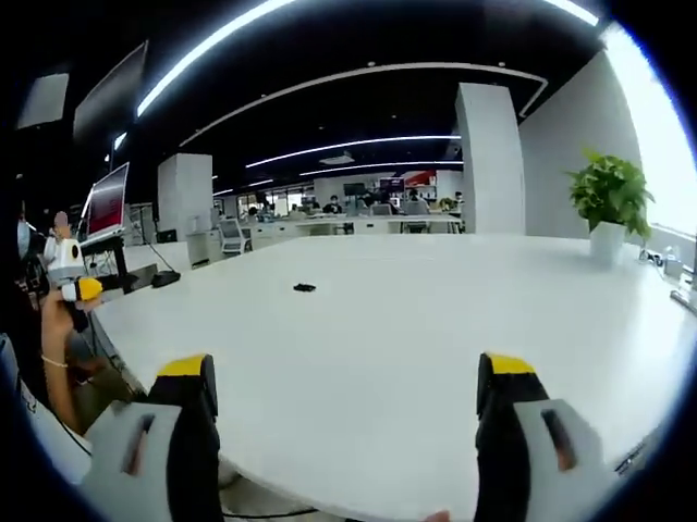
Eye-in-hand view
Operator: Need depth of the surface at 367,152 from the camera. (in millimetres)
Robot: Approximately 4777mm
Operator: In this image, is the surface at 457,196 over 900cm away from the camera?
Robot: No
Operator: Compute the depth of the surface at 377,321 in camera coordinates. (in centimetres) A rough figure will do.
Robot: Approximately 29cm
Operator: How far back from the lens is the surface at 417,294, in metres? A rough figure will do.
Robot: Approximately 0.37m
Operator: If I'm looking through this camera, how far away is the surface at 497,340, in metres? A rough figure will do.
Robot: Approximately 0.21m
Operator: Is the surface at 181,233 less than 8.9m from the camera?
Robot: Yes
